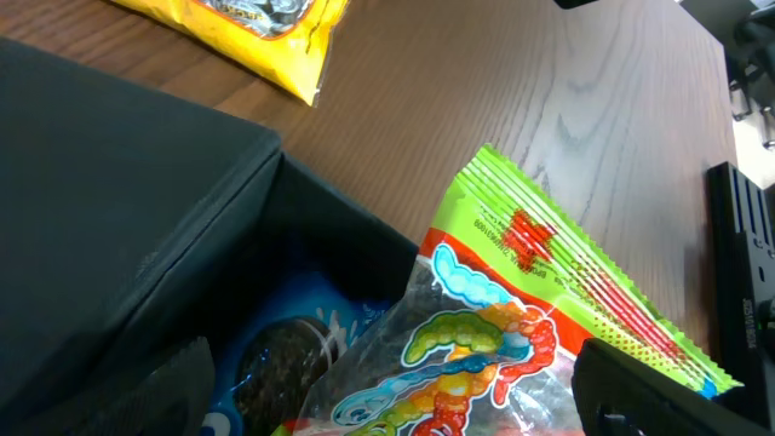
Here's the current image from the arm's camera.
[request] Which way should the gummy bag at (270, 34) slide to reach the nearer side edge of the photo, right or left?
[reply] Left.
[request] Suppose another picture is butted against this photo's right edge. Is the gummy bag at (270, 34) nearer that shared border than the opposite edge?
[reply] No.
